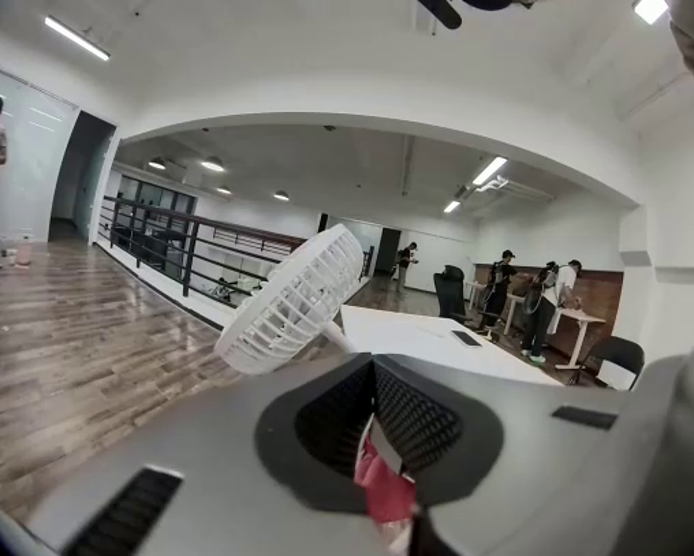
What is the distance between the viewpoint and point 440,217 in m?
5.065

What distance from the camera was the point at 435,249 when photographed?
5.316 metres

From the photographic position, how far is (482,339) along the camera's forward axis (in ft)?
2.446

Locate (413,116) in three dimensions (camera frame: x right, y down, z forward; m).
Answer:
(0.512, -1.285, 1.290)

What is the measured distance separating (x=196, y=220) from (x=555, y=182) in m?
5.546

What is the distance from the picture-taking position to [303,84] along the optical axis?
1476 millimetres

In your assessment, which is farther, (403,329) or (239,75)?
(239,75)

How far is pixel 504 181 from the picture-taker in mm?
2643

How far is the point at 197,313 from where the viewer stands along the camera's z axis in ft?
5.922

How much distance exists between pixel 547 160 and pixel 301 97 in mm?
2313

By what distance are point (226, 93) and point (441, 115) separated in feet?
7.976

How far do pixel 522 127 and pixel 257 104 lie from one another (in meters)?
2.542

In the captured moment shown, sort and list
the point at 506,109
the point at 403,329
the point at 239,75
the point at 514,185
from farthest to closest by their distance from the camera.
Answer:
the point at 514,185 > the point at 239,75 > the point at 506,109 > the point at 403,329

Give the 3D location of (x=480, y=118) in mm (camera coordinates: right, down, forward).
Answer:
(1074, -1288, 1163)

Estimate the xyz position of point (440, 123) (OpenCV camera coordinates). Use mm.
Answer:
(725, -1211, 1246)

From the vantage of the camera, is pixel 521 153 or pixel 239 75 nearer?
pixel 521 153

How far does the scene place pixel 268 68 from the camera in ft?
5.063

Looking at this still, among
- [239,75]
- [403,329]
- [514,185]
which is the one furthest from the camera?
[514,185]

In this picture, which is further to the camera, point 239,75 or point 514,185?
point 514,185

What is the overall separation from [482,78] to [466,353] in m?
2.255

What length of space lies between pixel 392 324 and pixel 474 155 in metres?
4.171

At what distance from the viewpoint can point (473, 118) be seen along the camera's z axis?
1177 mm

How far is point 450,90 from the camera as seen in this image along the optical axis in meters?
1.192
